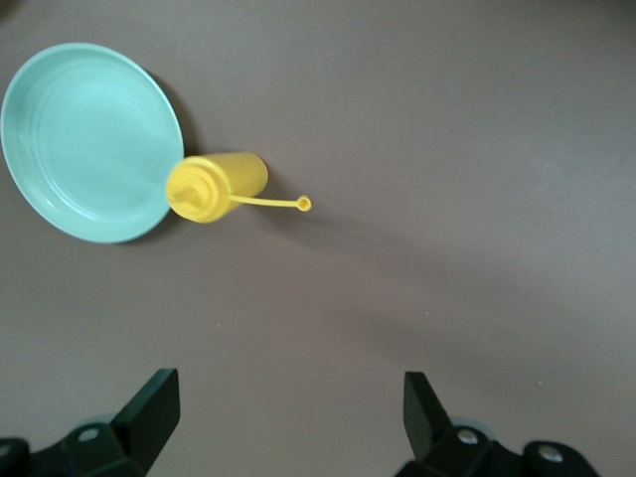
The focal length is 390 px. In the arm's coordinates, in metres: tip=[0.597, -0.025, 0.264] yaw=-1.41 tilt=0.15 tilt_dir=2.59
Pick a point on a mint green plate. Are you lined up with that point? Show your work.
Mint green plate: pixel (91, 133)
Spot straight below the gripper: (330, 241)
Gap right in the image: about -0.257 m
Gap up in the image: about 0.117 m
Image right, in the arm's axes = (cos(yaw), sin(yaw)) = (cos(-1.41), sin(-1.41)) = (0.160, -0.987)
Image up, in the arm's axes = (-sin(yaw), cos(yaw)) = (0.987, 0.160)
Move = gap right * image right + gap up * image up = -0.257 * (0.160, -0.987) + 0.117 * (0.987, 0.160) = (0.074, 0.272) m
Target = tip + move = (0.597, -0.025) + (0.074, 0.272) = (0.671, 0.247) m
Distance to move = sqrt(0.074^2 + 0.272^2) = 0.282 m
Lined up (within 0.02 m)? 0.282 >= 0.02, so no
